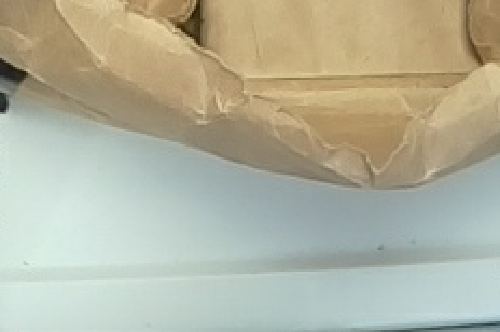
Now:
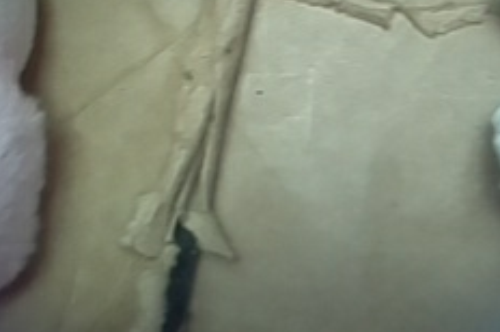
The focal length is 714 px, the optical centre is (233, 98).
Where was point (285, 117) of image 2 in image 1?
out of view
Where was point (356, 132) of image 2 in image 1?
out of view
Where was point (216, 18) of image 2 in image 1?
out of view
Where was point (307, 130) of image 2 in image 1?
out of view
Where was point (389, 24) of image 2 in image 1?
out of view
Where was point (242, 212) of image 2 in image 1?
out of view
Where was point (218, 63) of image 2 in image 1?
out of view
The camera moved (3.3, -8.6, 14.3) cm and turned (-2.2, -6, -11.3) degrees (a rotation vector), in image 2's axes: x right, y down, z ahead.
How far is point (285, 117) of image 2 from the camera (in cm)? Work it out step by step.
In image 1: out of view, so can't triangulate
Depth by eye ≈ 12.8 cm
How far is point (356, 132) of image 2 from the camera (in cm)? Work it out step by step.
In image 1: out of view, so can't triangulate
Depth by eye ≈ 12.7 cm
